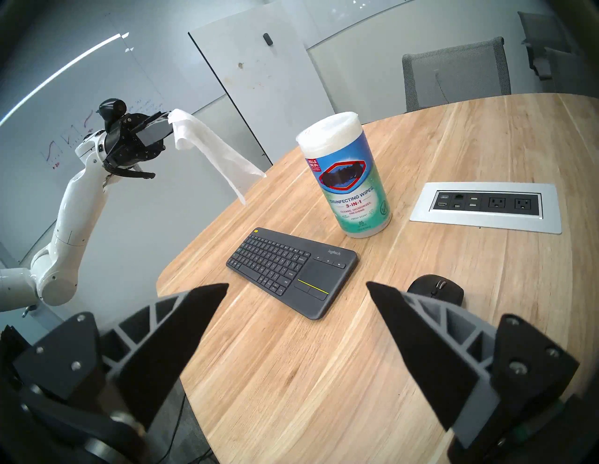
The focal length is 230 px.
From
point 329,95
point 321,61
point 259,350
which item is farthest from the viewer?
point 329,95

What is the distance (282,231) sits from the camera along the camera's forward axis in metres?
0.61

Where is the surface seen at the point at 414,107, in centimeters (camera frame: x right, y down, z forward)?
(54.7, -55.3, 98.1)

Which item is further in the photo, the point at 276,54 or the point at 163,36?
the point at 276,54

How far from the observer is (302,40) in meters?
2.40

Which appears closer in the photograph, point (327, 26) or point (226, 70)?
point (226, 70)

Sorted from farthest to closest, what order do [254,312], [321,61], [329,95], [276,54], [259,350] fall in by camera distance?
[329,95] > [321,61] > [276,54] > [254,312] > [259,350]

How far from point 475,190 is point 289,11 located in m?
3.02

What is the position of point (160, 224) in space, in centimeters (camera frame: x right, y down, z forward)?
(-117.7, -1.2, 188.5)

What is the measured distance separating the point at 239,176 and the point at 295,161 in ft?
2.30

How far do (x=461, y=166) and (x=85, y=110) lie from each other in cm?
227.3

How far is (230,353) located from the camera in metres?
0.38

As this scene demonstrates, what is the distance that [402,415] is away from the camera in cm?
20.7

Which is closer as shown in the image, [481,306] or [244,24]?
[481,306]

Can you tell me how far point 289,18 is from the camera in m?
2.15

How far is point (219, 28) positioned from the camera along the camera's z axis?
5.546 ft

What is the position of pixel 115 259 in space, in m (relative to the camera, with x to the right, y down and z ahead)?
(-1.465, 0.273, 1.669)

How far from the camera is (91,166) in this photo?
14.22 inches

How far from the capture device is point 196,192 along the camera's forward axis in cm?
206.3

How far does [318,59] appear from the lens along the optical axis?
2.49 m

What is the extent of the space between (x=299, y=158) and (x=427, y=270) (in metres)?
0.79

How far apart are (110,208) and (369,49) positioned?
2.84 metres

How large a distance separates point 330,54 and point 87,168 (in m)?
2.83
